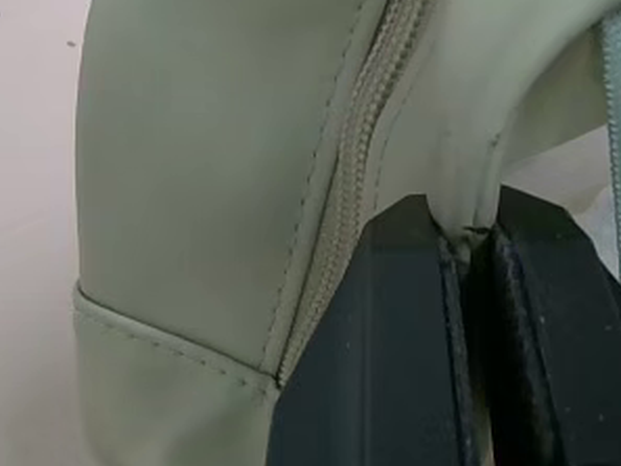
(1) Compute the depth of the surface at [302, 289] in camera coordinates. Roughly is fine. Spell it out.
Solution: Thirteen centimetres.
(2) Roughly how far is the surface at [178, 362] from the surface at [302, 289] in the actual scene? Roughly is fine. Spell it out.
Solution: Three centimetres.
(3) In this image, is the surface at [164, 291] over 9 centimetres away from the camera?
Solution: Yes.
